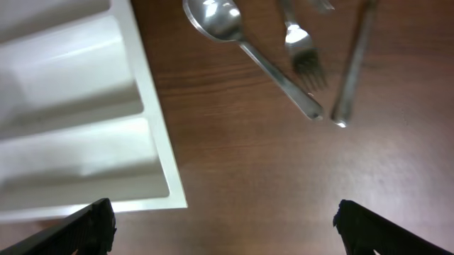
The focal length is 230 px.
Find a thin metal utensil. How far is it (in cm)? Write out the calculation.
Pixel: (303, 52)
Edges: (287, 49), (312, 40)
Span in pixels = sqrt((312 - 287)^2 + (49 - 40)^2) = 27 px
Physical span ≈ 2.7 cm
Distance = focal length * physical span / span in pixels = 230 * 2.7 / 27 = 23.0 cm
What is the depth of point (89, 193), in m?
0.32
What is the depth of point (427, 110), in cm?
24.1
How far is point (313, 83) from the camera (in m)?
0.25
